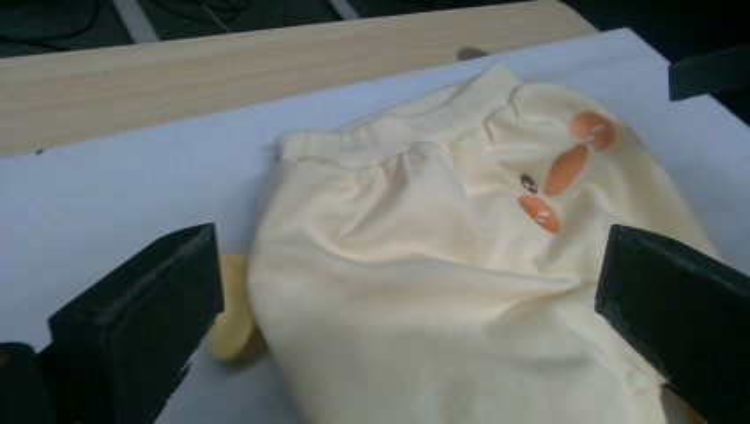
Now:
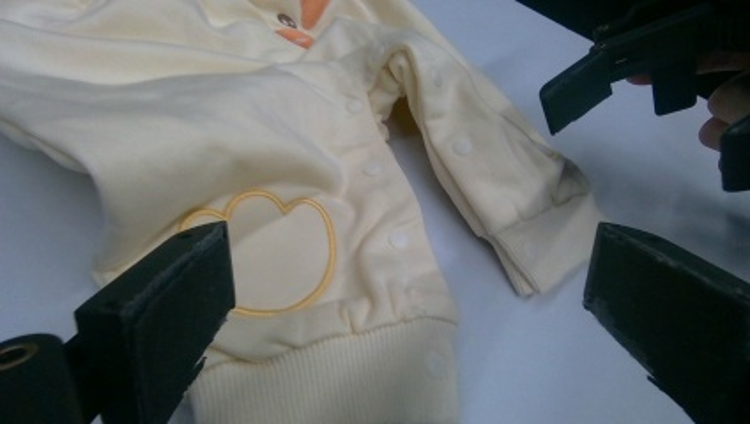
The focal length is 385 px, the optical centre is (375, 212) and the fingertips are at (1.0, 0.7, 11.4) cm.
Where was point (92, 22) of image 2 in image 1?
[375, 232]
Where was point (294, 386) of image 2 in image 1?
out of view
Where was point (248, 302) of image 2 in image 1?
out of view
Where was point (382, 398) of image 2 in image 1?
out of view
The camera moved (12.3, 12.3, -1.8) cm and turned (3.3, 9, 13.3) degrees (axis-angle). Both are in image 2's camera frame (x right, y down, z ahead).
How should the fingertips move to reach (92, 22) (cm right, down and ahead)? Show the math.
In image 1: (375, 232)
Lens distortion: small
Corrected for the turn = (375, 232) rotated by (-3.3, -9, -13.3) degrees = (322, 261)
Shift in y = 261 − 22 = 239 px
Pixels from centre = 261 − 212 = 49 px
Depth = (focal length × move down − pixels from centre × move ahead) / shift = (385 × 12.3 − 49 × (-1.8)) / 239 = (4735.5 − (-88.2)) / 239 = 4823.7 / 239 = 20.2 cm
Right of the camera ≈ -15.0 cm
Down from the camera ≈ -10.1 cm
From the fingertips = (right, down, depth) − fingertips = (-15.0, -10.1, 20.2) − (1.0, 0.7, 11.4) = (-16.0, -10.8, 8.8) cm
Is that point where the fingertips would close? no
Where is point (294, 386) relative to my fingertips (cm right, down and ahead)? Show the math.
In image 1: out of view, so can't triangulate
Estimated depth ≈ 12.5 cm
Right of the camera = (x − centre x) × depth / focal length = (294 − 375) × 12.5 / 385 = -2.6 cm
Down from the camera = (y − centre y) × depth / focal length = (386 − 212) × 12.5 / 385 = 5.6 cm
From the fingertips = (right, down, depth) − fingertips = (-2.6, 5.6, 12.5) − (1.0, 0.7, 11.4) = (-3.6, 4.9, 1.1) cm
Is that point where the fingertips would close? no
